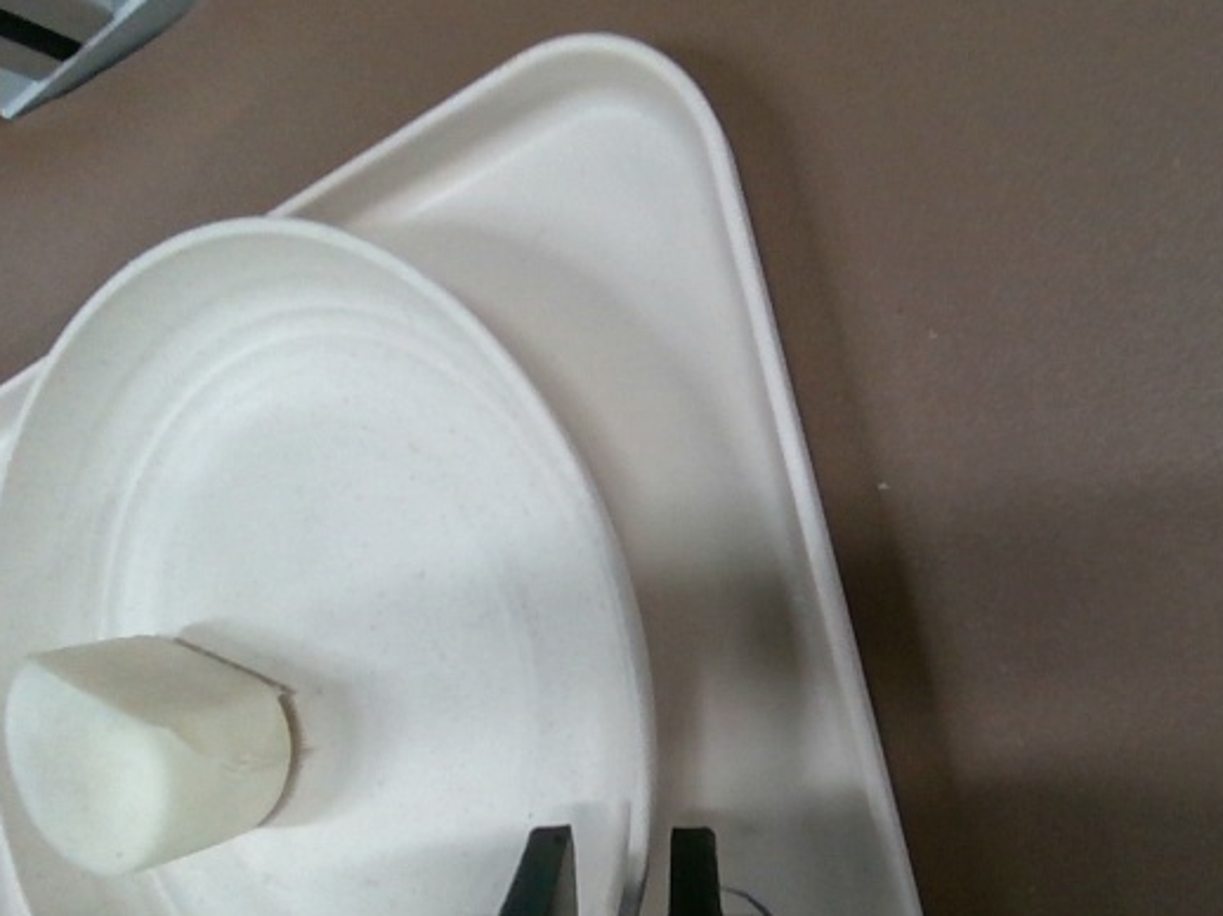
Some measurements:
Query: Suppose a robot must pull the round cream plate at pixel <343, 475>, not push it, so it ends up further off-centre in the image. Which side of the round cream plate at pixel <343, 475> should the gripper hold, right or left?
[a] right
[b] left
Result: b
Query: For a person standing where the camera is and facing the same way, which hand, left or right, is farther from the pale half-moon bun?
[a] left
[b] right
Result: b
